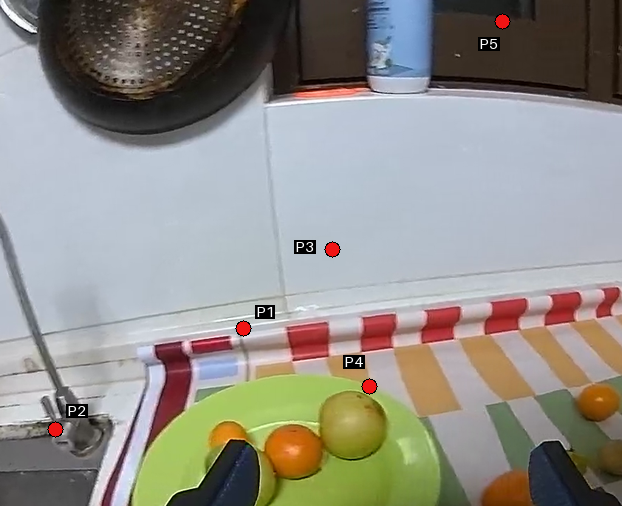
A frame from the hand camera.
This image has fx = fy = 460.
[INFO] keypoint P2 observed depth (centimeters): 34.3
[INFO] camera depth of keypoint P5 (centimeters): 43.1
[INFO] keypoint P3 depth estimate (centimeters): 44.0
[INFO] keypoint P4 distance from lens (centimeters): 39.8
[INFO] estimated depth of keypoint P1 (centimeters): 43.8
